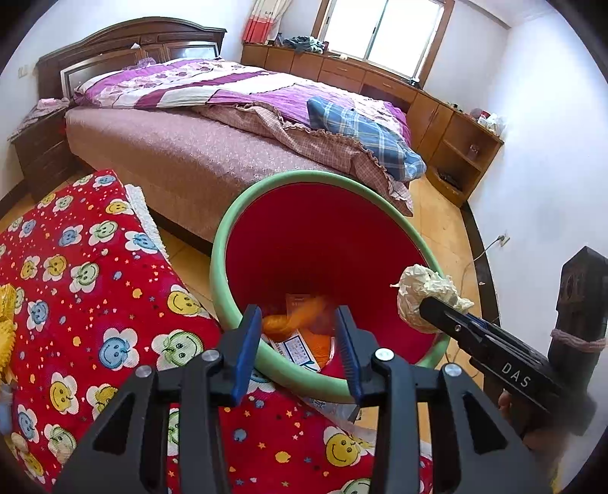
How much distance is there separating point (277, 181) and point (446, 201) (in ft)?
6.879

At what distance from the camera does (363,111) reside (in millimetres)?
1110

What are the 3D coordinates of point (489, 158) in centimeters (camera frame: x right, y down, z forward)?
(163.0, -80.9, 141.6)

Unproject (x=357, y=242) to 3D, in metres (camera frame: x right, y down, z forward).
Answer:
(0.077, -0.013, 0.318)

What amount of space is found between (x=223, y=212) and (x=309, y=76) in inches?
102.21

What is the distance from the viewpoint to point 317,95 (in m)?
1.098

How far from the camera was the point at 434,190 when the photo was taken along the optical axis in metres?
1.877

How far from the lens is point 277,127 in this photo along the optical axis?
56.9 centimetres

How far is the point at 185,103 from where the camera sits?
675 mm

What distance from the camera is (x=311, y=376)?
0.130 meters

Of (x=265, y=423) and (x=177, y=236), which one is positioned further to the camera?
(x=177, y=236)

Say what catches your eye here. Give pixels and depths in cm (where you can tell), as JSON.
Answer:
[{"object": "red flowered cloth", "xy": [76, 289]}, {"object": "bed", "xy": [182, 125], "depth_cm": 62.6}]

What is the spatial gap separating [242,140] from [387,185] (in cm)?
41.1

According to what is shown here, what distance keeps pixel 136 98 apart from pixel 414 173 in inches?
48.08

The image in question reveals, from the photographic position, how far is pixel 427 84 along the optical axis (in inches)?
79.27

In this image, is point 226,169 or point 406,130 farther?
point 406,130

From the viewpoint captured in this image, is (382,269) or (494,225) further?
(494,225)

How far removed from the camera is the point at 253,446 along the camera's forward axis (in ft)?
0.346
